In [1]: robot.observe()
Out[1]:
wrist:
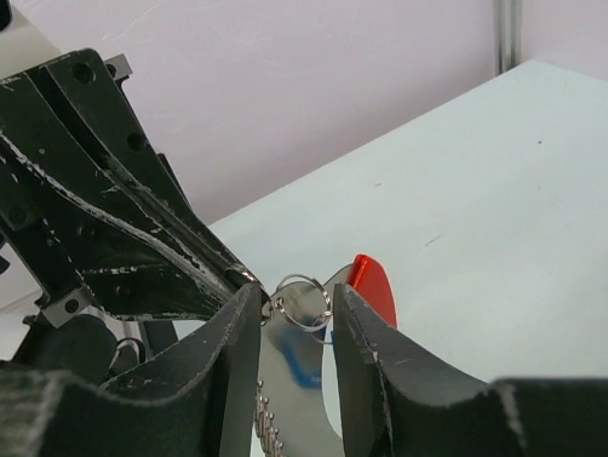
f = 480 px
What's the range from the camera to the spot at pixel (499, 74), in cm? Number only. 88.1
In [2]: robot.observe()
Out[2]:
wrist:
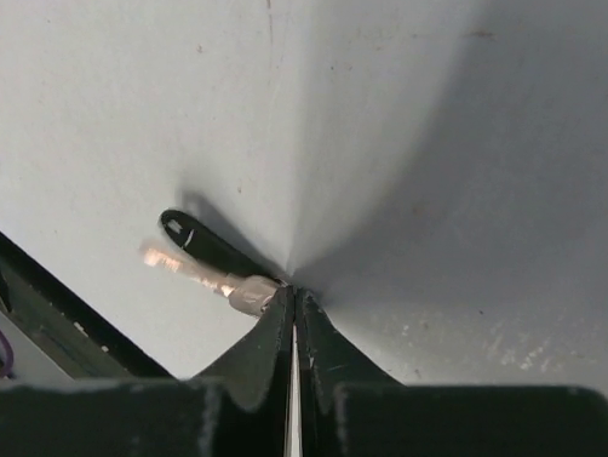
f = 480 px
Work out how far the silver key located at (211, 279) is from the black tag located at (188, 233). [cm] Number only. 1.8
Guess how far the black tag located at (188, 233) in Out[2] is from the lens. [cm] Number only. 16.8
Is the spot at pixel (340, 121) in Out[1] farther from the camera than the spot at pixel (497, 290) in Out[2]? yes
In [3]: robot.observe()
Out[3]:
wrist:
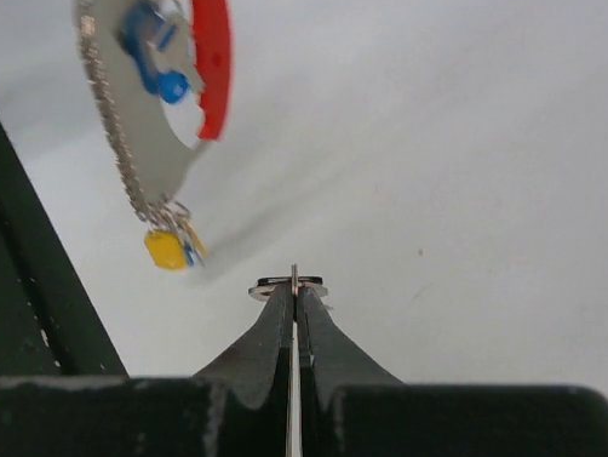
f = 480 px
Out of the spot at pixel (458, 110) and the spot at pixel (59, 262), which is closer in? spot at pixel (59, 262)
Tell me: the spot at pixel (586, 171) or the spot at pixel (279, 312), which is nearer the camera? spot at pixel (279, 312)
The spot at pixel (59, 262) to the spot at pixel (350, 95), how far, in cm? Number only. 31.5
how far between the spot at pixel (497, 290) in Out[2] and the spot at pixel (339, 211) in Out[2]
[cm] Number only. 4.3
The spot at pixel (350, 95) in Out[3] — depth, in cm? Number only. 48.1
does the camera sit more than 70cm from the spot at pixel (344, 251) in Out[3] no
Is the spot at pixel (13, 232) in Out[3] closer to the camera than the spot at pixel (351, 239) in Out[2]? no
